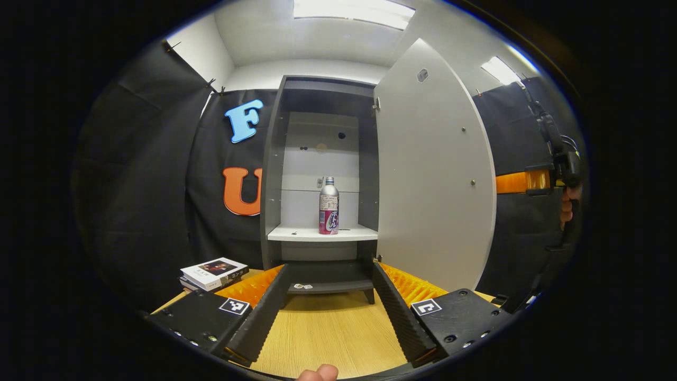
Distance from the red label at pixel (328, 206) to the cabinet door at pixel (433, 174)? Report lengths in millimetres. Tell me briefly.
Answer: About 309 mm, straight-line.
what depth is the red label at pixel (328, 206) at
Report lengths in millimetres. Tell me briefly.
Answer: Approximately 493 mm.
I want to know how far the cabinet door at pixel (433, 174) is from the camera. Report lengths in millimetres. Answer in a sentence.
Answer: I'd say 277 mm.
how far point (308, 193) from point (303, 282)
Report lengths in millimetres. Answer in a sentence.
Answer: I'd say 412 mm.
